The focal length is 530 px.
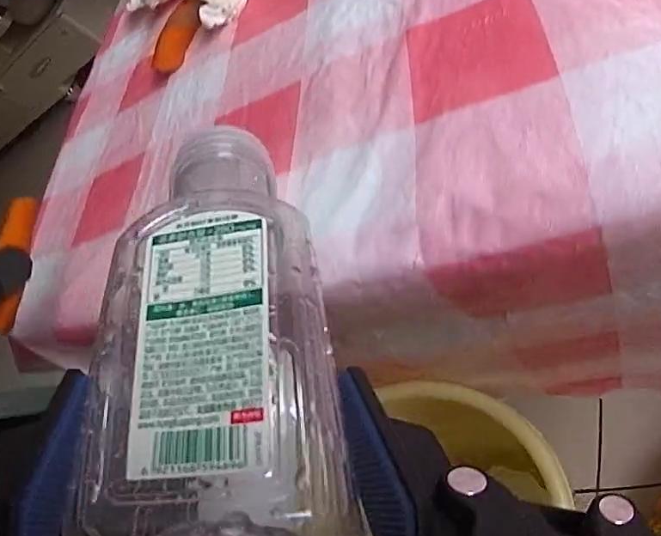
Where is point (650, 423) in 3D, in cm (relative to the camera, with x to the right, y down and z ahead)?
(32.7, 15.2, 44.1)

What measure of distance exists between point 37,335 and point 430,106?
0.26 m

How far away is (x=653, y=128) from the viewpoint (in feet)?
0.42

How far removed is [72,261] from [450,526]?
28.0cm

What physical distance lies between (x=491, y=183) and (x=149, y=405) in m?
0.12

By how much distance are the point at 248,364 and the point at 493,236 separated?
0.09m

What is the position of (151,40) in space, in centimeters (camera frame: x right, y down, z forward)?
(-13.5, -18.1, 37.2)

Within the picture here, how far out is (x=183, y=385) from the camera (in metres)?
0.10

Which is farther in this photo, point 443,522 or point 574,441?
point 574,441

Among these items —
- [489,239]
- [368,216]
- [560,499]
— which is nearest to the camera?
[489,239]

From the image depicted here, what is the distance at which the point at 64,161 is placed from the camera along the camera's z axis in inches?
14.34

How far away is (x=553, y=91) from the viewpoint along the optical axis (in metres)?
0.15

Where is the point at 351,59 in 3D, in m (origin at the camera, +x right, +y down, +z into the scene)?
(0.012, -0.090, 0.220)

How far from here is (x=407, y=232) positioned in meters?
0.17

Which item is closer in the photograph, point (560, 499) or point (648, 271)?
point (648, 271)

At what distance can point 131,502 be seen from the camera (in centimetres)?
8.3

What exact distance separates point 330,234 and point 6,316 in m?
0.15

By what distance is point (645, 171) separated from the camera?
0.13 metres

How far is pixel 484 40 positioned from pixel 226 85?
0.15 m

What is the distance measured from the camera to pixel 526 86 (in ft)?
0.53

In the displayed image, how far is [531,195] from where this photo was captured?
14.6 cm

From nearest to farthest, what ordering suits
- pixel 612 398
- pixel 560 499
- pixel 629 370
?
pixel 560 499
pixel 629 370
pixel 612 398
